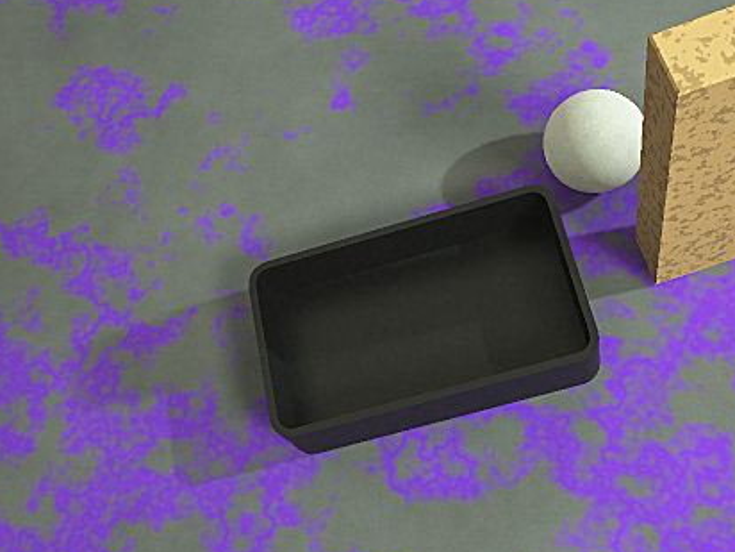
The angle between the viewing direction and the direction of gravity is 27 deg.
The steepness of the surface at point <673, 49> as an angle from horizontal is 0 deg.
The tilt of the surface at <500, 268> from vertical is 90 deg.
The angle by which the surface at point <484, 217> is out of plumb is 0 deg.
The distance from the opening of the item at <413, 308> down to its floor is 2.6 cm.
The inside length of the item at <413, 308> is 11.6 cm.
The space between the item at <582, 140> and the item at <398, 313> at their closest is 1.0 cm.
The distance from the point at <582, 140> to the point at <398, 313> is 9.7 cm.
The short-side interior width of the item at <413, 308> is 6.6 cm.
